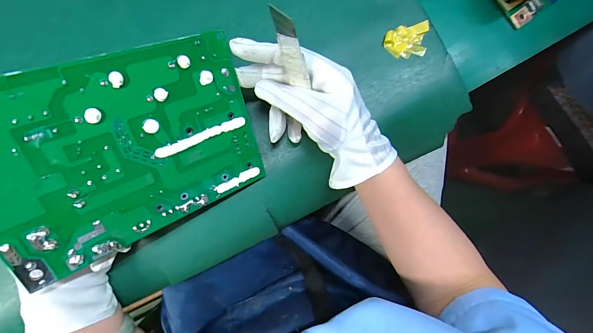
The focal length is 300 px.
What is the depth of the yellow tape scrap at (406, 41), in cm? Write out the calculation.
Edges: (383, 46), (425, 47)
Physical size ≈ 4.6 cm
Apparent size = √((425 − 383)² + (47 − 46)²) = 42 px
Depth = focal length × physical size / apparent size = 300 × 4.6 / 42 = 32.9 cm
